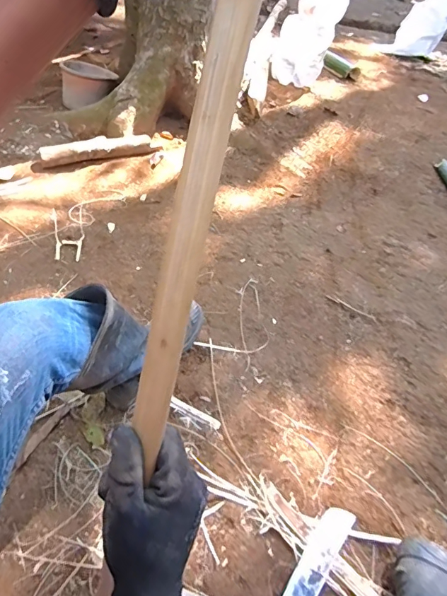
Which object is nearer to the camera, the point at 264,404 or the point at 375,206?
the point at 264,404

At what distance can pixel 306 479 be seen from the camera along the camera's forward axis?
827mm

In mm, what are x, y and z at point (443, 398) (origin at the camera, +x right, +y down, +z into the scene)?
(429, 179, 992)

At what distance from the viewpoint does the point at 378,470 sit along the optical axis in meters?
0.870

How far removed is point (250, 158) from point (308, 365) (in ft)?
2.966

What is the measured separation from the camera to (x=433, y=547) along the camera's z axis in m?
0.752

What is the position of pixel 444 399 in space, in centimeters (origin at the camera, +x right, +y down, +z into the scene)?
(42.9, 18.0, 99.1)

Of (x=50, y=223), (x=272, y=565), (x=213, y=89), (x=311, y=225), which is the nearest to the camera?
(x=213, y=89)

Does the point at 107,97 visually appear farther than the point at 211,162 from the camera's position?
Yes

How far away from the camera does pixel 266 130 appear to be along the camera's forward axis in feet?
5.621

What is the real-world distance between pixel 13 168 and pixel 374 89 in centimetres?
190.2

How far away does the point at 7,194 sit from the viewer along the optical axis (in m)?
1.214

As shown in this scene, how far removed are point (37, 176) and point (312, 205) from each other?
949 millimetres

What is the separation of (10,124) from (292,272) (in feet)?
4.170

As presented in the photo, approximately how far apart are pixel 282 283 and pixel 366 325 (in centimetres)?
21.1

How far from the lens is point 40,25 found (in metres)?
0.199

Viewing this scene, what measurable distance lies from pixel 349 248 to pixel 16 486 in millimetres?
994

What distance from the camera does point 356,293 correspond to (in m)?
1.155

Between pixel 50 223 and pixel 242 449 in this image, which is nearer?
pixel 242 449

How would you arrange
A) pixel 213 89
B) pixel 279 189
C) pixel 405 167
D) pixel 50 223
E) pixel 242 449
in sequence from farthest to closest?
1. pixel 405 167
2. pixel 279 189
3. pixel 50 223
4. pixel 242 449
5. pixel 213 89

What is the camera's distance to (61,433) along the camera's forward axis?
2.568 ft

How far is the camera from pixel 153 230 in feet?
3.958

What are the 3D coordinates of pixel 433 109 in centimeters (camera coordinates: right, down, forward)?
(103.9, -95.7, 212.6)
